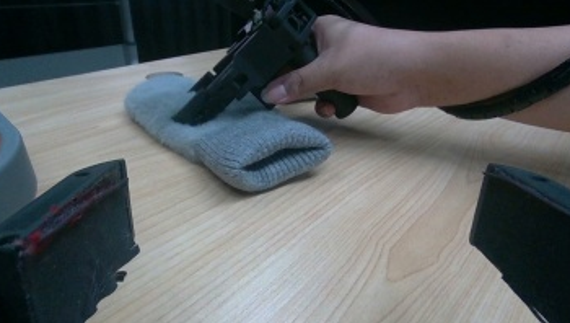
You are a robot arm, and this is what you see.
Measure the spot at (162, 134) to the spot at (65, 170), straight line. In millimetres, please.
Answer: Roughly 76 millimetres.
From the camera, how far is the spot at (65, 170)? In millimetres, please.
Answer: About 251 millimetres.
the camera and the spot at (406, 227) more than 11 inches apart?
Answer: no
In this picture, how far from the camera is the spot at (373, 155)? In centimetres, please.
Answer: Its depth is about 29.6 centimetres.
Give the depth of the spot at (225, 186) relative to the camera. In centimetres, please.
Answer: Roughly 24.4 centimetres.
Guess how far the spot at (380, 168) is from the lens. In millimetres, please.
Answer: Somewhere near 276 millimetres.
